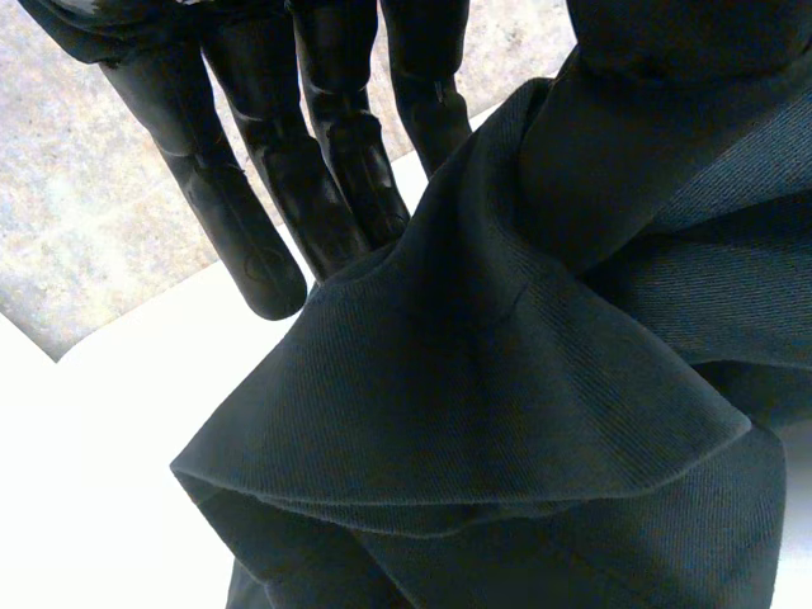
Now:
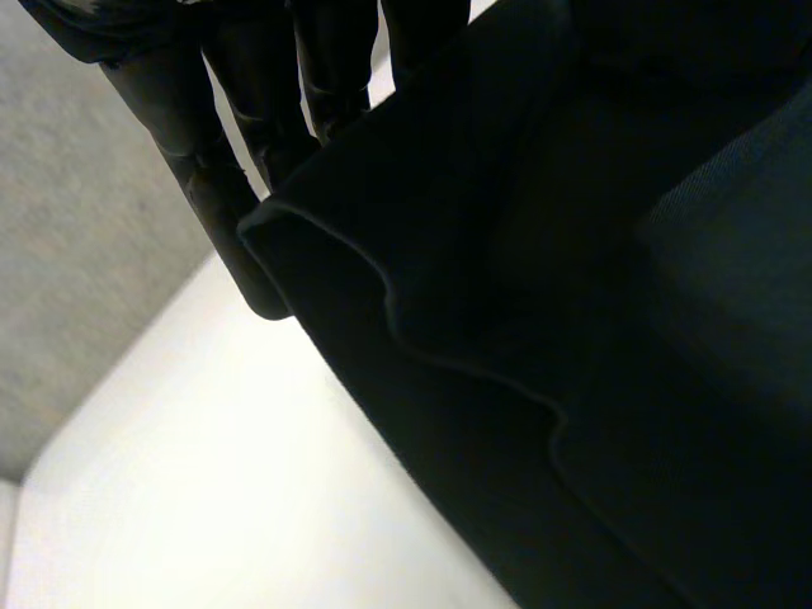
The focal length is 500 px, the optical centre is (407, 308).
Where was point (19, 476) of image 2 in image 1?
[59, 356]
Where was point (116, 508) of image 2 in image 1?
[138, 410]
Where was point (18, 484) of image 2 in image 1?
[56, 361]
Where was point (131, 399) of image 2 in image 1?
[178, 321]
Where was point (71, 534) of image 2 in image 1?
[92, 419]
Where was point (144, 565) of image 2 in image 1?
[151, 466]
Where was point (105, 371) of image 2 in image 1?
[162, 289]
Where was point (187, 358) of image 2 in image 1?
[240, 303]
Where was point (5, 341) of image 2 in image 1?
[92, 233]
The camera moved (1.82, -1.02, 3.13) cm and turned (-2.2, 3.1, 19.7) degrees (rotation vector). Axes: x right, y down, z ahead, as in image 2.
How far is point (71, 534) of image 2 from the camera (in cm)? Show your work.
In image 1: (92, 419)
Lens distortion: small
Without the rotation = (92, 419) rotated by (2.2, -3.1, -19.7) degrees = (112, 509)
Shift in x = 112 - 71 = 41 px
Pixels from centre = 112 - 407 = -295 px
Depth = (focal length · move right - pixels from centre · move ahead) / shift = (500 · 1.82 - (-295) · 3.13) / 41 = (910 - (-923.35)) / 41 = 1833.35 / 41 = 44.7 cm
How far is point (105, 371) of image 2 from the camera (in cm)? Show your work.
In image 1: (162, 289)
Lens distortion: small
Without the rotation = (162, 289) rotated by (2.2, -3.1, -19.7) degrees = (133, 360)
Shift in x = 133 - 105 = 28 px
Pixels from centre = 133 - 407 = -274 px
Depth = (focal length · move right - pixels from centre · move ahead) / shift = (500 · 1.82 - (-274) · 3.13) / 28 = (910 - (-857.62)) / 28 = 1767.62 / 28 = 63.1 cm
